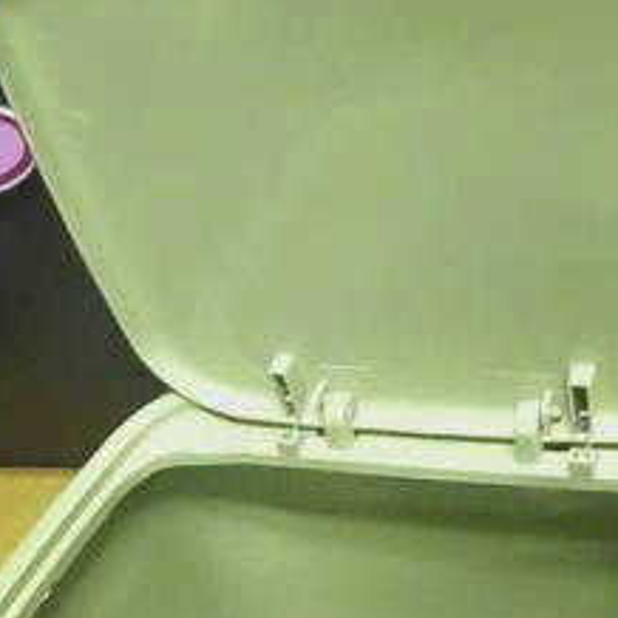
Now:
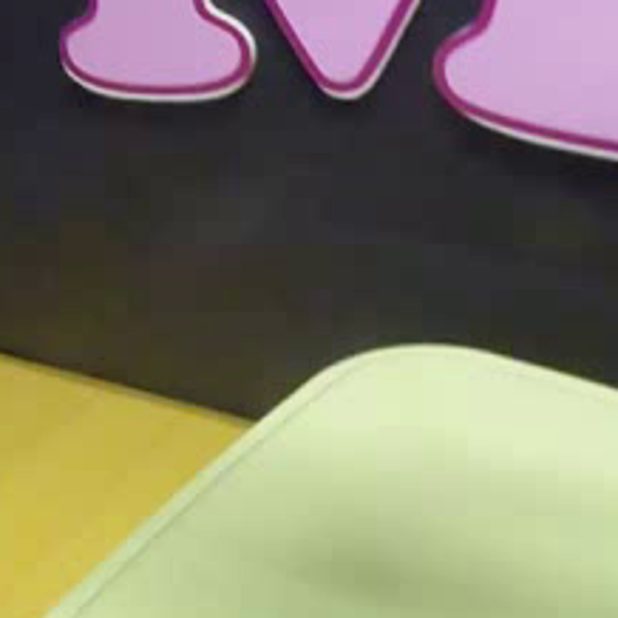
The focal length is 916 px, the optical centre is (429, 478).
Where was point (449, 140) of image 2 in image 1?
hidden
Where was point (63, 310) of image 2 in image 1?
out of view
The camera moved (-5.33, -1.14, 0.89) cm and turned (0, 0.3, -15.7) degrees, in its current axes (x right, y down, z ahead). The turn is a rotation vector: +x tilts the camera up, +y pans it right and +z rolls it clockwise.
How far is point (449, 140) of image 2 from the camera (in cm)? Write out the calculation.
Same point in image 1: hidden, so can't triangulate
Depth by eye ≈ 38.2 cm
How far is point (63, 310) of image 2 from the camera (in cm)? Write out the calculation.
Same point in image 1: out of view, so can't triangulate
Depth by eye ≈ 63.1 cm
